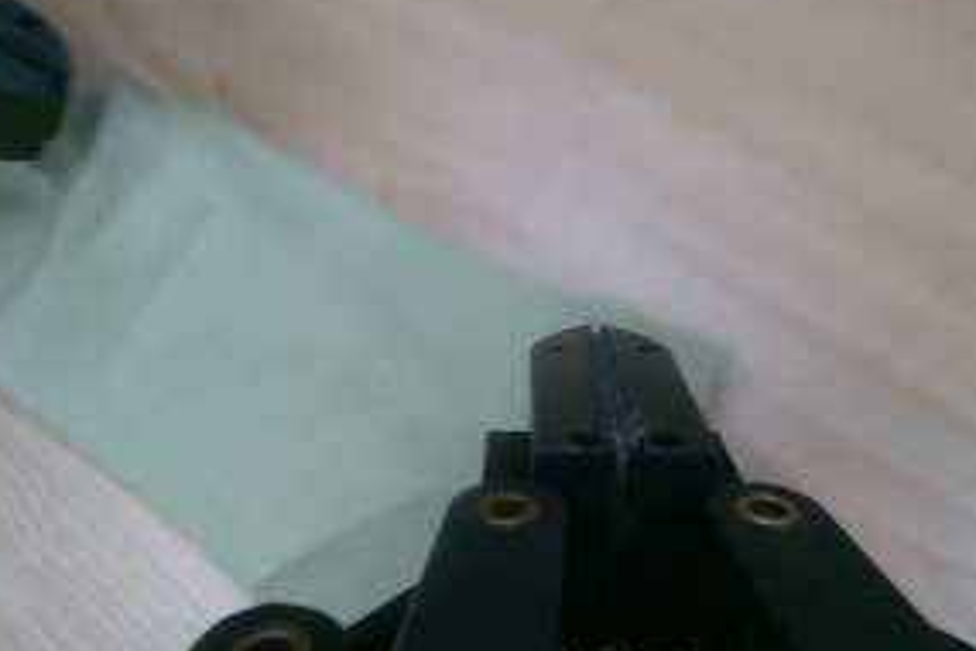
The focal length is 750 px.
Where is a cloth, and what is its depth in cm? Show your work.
Position in the image: (255, 340)
Edges: (207, 549), (366, 200)
Apparent size = √((366 - 207)² + (549 - 200)²) = 384 px
True size ≈ 8.0 cm
Distance from the camera = focal length · true size / apparent size = 750 · 8.0 / 384 = 15.6 cm
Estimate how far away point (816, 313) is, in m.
0.15
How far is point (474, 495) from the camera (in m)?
0.07
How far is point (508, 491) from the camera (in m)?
0.07
